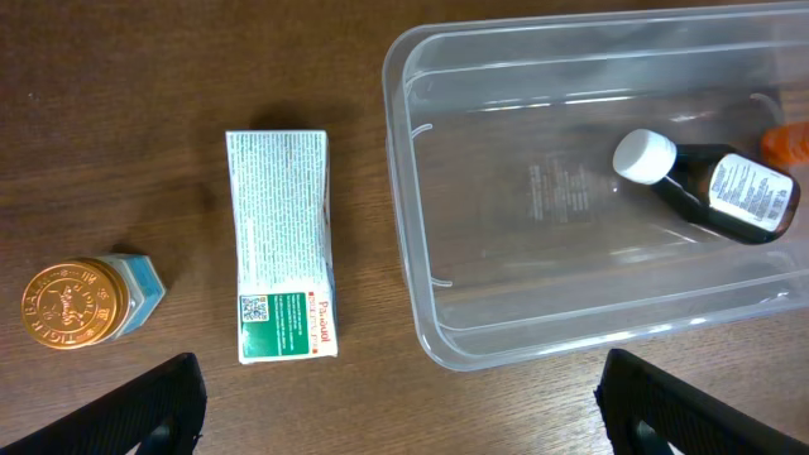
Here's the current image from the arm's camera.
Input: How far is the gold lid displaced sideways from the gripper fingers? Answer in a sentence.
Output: To line the gripper up with the gold lid, it needs to move 5.6 in to the left.
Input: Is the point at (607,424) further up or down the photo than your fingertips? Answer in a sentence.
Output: The point at (607,424) is further down in the photo.
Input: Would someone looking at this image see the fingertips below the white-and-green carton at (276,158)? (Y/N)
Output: Y.
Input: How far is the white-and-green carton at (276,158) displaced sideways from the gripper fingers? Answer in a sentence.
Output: To line the gripper up with the white-and-green carton, it needs to move 2.6 in to the left.
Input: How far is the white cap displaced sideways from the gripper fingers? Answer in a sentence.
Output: To line the gripper up with the white cap, it needs to move 5.6 in to the right.
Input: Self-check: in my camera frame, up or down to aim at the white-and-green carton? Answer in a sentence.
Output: In the wrist camera frame, the gripper points at the white-and-green carton by going up.
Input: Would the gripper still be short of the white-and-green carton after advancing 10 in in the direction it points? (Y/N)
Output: N
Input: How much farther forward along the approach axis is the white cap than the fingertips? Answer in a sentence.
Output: The axial distance from the jaws to the white cap is 6.6 in.
